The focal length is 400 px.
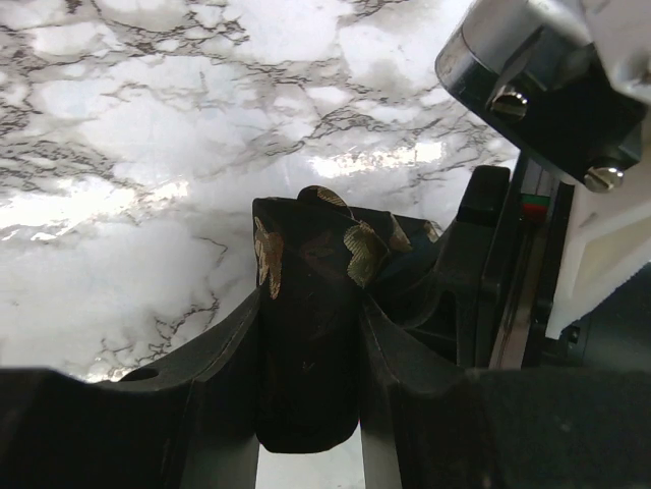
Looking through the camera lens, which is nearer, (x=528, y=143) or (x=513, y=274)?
(x=528, y=143)

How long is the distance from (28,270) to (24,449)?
0.569 ft

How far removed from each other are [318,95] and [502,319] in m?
0.15

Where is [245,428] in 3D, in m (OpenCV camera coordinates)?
(-0.021, 0.045, 0.101)

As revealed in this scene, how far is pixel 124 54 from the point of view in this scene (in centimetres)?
17.8

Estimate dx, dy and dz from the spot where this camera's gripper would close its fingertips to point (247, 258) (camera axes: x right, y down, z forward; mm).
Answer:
(-34, -14, 52)

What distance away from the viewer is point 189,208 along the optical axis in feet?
0.63

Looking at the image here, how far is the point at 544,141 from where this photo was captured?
0.07 metres

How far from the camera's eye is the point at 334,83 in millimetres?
209

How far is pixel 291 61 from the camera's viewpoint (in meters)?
0.20

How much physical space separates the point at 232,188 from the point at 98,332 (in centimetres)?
9.1

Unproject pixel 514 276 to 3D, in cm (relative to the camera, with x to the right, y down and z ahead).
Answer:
(4.8, 0.7, 10.2)

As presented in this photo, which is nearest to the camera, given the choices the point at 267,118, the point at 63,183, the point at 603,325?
the point at 603,325

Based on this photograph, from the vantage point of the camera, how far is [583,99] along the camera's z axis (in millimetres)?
62

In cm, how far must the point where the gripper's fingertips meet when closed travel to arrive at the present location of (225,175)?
8.4

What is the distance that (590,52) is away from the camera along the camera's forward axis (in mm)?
59

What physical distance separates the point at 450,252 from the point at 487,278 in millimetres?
13

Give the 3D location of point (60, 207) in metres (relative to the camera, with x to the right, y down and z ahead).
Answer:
(-0.118, -0.019, 0.174)

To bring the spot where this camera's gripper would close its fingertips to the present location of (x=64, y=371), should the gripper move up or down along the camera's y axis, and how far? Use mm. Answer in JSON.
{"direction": "down", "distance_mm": 36}

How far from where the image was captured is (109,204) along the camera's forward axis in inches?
7.08

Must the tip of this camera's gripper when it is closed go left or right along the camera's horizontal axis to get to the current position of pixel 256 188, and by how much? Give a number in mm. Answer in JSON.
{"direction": "left", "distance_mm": 30}

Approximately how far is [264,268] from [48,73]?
0.457 ft

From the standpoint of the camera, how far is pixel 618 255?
3.08 inches

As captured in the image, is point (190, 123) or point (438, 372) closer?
point (438, 372)

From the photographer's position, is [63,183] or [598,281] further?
[63,183]

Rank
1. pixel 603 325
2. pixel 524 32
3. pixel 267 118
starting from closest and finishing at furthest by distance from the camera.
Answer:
pixel 524 32, pixel 603 325, pixel 267 118
